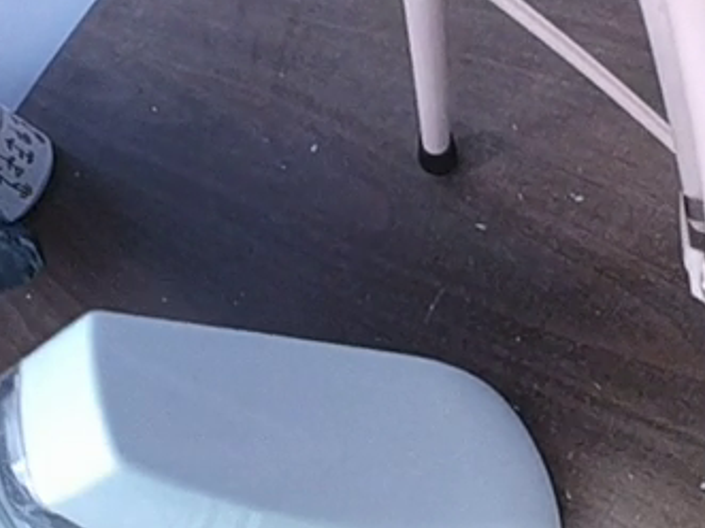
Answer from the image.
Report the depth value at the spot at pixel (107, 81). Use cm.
56.3 centimeters

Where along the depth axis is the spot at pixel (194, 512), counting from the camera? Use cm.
14.6 centimeters

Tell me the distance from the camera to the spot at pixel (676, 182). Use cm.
30.0 centimeters

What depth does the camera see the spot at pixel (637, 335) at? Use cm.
28.4 centimeters

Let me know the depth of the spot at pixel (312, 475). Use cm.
17.0 centimeters

